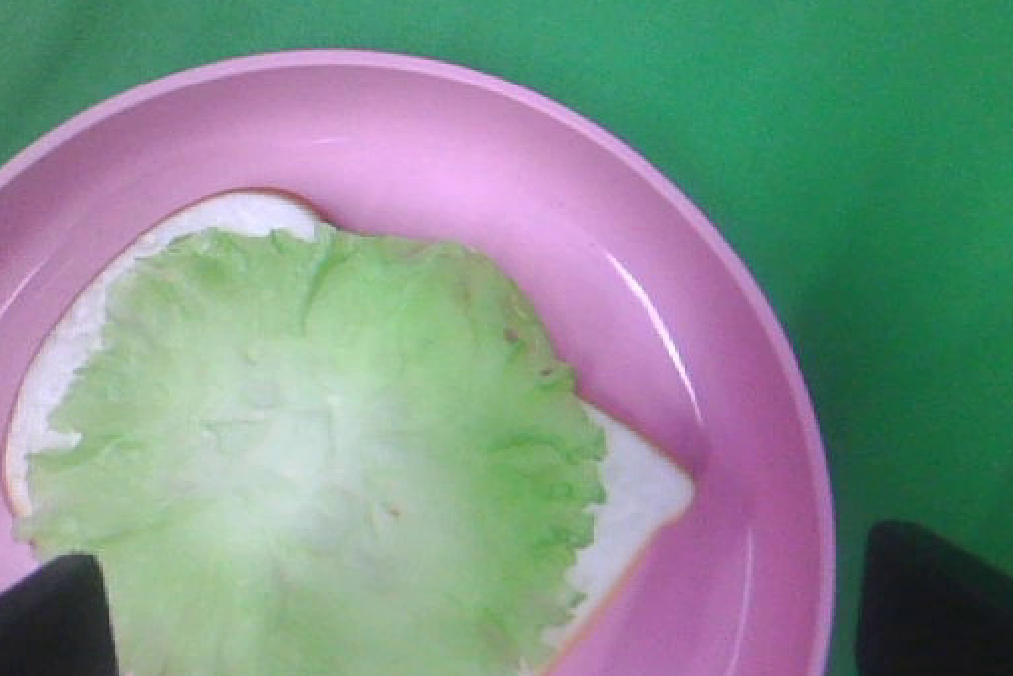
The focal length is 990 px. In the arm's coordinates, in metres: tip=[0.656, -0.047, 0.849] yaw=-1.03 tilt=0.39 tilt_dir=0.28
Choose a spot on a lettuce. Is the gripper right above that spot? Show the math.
Lettuce: at (320, 506)
Going straight down, the gripper lands at: (415, 502)
Gap right in the image ≈ -0.020 m
Gap up in the image ≈ -0.001 m
Image right, in the arm's axes = (cos(yaw), sin(yaw)) = (cos(-1.03), sin(-1.03)) = (0.515, -0.857)
Image up, in the arm's axes = (-sin(yaw), cos(yaw)) = (0.857, 0.515)
Move = gap right * image right + gap up * image up = -0.020 * (0.515, -0.857) + (-0.001) * (0.857, 0.515) = (-0.011, 0.017) m
Goal = tip + move = (0.656, -0.047) + (-0.011, 0.017) = (0.645, -0.030) m
Length of the move = sqrt((-0.011)^2 + 0.017^2) = 0.02025 m
Lined up (within 0.02 m)? 0.02025 >= 0.02, so no
